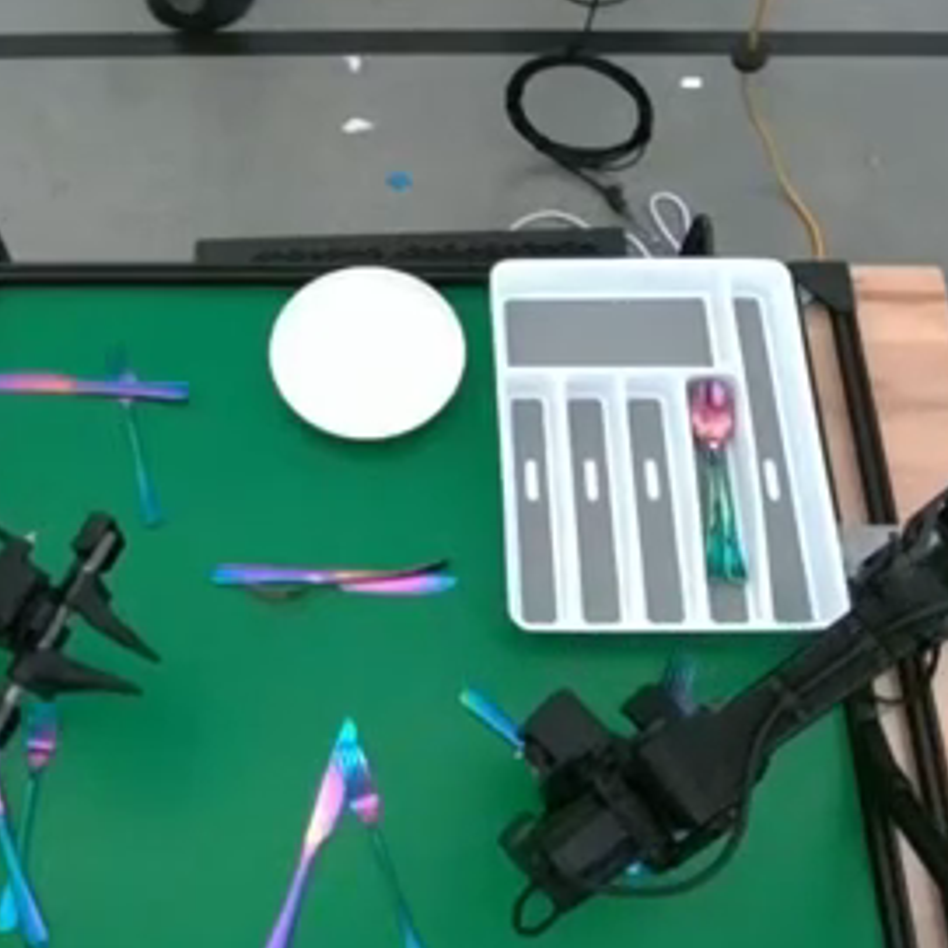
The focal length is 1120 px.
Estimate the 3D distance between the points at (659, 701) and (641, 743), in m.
0.177
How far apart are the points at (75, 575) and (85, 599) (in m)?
0.028
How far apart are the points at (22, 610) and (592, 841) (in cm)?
42.6
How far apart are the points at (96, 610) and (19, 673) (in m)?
0.068
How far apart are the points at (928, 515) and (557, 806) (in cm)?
37.1
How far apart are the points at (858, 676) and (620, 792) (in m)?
0.179
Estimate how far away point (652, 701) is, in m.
0.903
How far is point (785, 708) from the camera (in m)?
0.683
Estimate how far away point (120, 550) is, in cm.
87.5
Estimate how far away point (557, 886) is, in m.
0.756
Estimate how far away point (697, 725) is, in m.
0.709
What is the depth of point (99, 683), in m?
0.794
